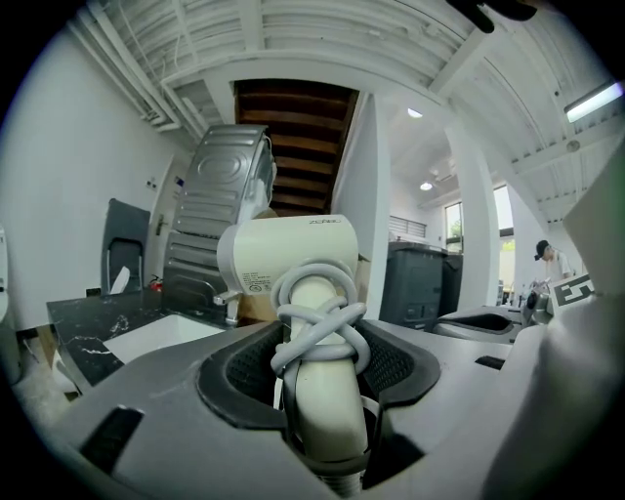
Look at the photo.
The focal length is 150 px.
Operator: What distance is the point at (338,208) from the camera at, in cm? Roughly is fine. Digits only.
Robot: 194
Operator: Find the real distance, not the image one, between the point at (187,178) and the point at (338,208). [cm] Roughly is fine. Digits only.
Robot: 167
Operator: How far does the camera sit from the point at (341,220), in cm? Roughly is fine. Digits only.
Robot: 14
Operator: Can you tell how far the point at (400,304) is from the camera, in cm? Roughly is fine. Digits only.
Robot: 88
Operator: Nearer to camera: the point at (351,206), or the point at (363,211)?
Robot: point at (363,211)
